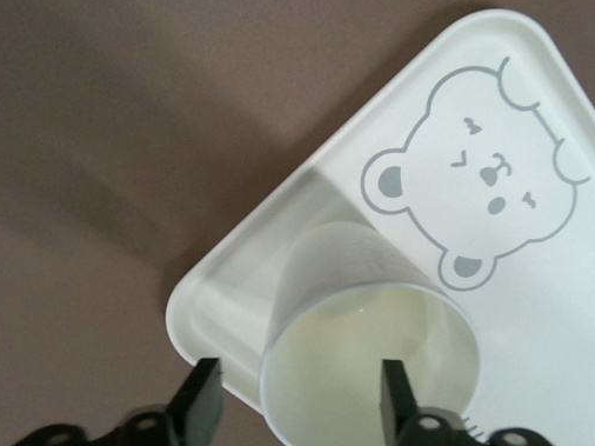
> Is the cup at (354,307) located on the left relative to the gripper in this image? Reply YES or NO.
NO
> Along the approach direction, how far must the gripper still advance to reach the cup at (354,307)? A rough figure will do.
7 centimetres
